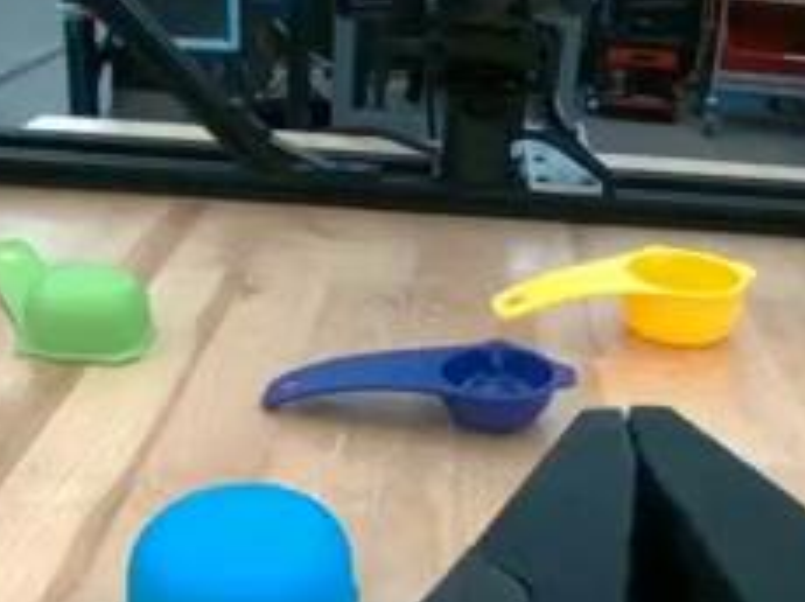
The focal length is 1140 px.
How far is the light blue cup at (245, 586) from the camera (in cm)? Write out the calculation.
True size ≈ 6.5 cm
Edges: (127, 586), (355, 586)
Size in pixels = 355 - 127 = 228 px
Distance = focal length * true size / size in pixels = 1140 * 6.5 / 228 = 32.5 cm
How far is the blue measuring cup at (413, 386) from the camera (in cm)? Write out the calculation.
True size ≈ 12.7 cm
Edges: (271, 386), (568, 386)
Size in pixels = 568 - 271 = 297 px
Distance = focal length * true size / size in pixels = 1140 * 12.7 / 297 = 48.7 cm
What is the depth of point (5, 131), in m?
0.790
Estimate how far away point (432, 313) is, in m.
0.597
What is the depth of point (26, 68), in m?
3.645
